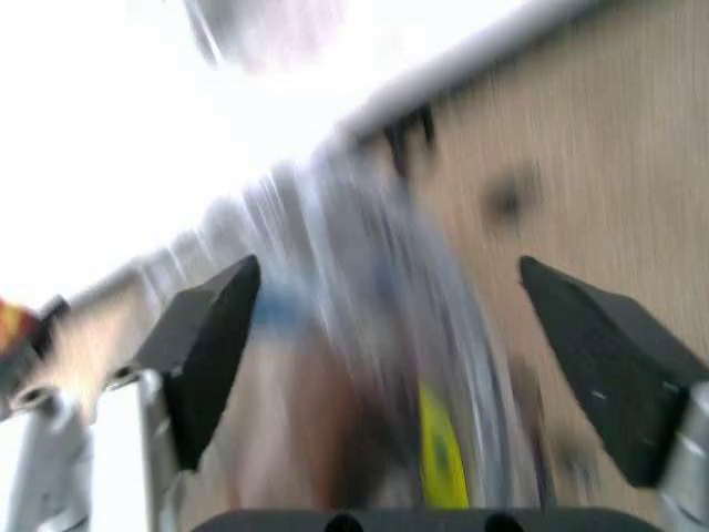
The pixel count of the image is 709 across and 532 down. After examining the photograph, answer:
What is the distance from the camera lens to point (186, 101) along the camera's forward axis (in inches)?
17.95

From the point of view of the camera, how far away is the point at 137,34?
41.0 centimetres

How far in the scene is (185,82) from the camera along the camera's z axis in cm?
44.3

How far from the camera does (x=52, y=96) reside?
1.484 feet

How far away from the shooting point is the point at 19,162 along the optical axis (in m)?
0.522

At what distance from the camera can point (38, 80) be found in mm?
436

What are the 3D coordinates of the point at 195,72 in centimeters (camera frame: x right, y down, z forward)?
(-19.0, -17.8, 43.6)

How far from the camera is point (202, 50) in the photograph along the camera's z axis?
42.0 cm

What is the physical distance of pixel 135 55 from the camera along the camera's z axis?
42.5cm

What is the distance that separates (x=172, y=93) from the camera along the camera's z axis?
0.452 meters
